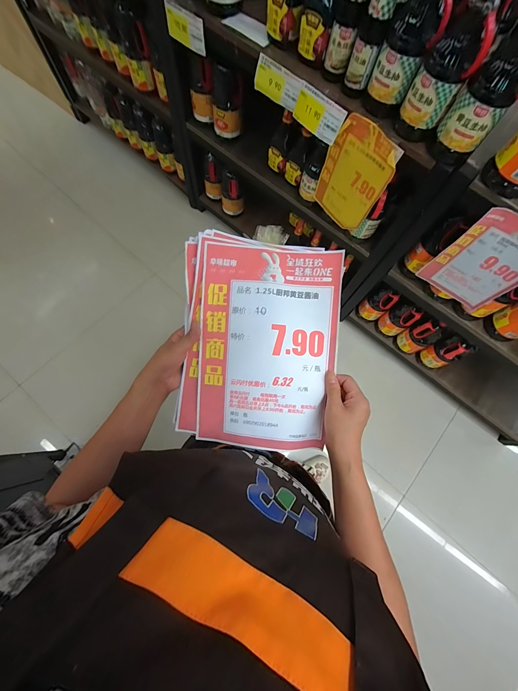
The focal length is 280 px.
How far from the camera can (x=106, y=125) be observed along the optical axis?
157.7 centimetres

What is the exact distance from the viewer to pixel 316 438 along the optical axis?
16.20 inches

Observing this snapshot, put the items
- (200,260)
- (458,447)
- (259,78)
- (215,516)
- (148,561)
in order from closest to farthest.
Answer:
(148,561) → (215,516) → (200,260) → (259,78) → (458,447)

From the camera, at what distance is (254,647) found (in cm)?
17.2

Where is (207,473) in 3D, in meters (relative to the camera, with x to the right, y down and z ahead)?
(-0.047, 0.116, 0.253)

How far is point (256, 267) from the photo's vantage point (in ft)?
1.356

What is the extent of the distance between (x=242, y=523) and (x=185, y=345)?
0.251 m

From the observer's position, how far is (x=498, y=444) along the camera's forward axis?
1.505 m

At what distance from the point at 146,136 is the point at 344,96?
1.115m

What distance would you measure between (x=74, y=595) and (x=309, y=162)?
111.4 centimetres

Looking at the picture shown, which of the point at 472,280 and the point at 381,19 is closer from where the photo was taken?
the point at 381,19

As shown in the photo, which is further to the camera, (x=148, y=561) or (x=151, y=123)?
(x=151, y=123)

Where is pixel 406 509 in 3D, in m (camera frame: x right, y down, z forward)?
(0.913, 1.014, 1.718)

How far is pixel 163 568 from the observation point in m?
0.188

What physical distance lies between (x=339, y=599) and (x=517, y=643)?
5.686ft

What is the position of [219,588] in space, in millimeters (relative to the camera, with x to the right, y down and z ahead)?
(-27, 168, 192)

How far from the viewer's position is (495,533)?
4.518 ft

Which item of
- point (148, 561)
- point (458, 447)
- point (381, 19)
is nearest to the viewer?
point (148, 561)

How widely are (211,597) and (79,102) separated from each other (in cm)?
234.8

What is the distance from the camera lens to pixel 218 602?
186 millimetres

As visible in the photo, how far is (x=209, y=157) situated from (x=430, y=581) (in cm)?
242.9

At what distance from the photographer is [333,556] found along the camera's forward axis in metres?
0.235

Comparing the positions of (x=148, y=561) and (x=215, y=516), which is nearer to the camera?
(x=148, y=561)
